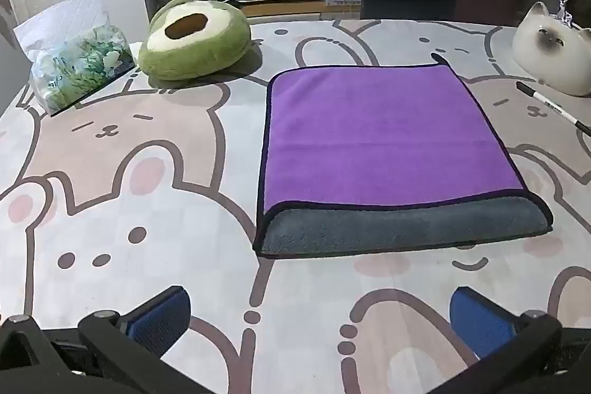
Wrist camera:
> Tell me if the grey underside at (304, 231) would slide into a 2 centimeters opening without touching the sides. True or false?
False
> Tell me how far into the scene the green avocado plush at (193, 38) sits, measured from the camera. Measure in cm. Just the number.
50.5
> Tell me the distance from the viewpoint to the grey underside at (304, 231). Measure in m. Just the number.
0.354
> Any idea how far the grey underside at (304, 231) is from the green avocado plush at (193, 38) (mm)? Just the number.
340
